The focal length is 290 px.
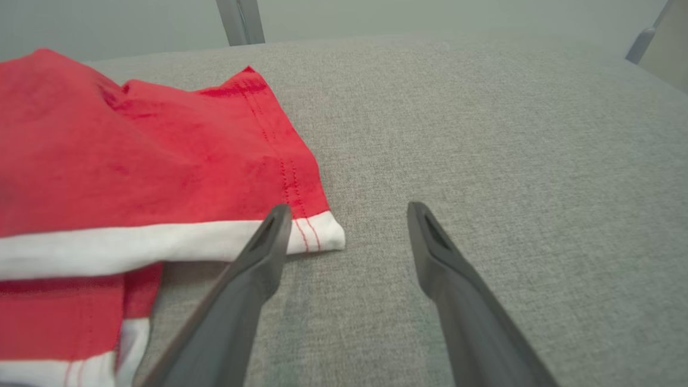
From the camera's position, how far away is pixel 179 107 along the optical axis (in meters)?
0.142

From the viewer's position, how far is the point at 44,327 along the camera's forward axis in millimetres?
98

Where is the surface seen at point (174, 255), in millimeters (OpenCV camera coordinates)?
(-60, 22, 103)

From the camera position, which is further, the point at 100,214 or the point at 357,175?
the point at 357,175

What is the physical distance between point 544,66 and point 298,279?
28.5cm

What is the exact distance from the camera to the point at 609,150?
180mm

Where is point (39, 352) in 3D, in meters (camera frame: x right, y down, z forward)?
(-0.106, 0.055, 0.095)

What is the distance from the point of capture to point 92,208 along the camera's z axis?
0.099 metres

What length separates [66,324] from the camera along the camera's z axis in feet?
0.328

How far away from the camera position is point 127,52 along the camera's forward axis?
22.20 inches

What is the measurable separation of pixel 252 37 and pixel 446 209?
1.976 ft

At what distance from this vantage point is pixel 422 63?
0.259 m

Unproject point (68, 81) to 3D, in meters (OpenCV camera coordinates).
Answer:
(-0.128, -0.052, 0.128)

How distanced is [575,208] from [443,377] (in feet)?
0.364

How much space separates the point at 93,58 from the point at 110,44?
0.167 ft

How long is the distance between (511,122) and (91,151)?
0.230m

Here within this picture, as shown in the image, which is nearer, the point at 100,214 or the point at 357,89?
the point at 100,214

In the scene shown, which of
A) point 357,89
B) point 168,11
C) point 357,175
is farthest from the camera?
point 168,11

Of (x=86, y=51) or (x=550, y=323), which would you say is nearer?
(x=550, y=323)

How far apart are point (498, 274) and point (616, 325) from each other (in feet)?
0.156

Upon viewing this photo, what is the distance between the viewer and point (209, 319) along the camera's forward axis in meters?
0.063

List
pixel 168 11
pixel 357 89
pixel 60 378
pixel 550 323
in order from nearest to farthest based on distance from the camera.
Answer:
pixel 60 378 < pixel 550 323 < pixel 357 89 < pixel 168 11

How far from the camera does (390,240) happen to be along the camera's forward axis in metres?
0.135
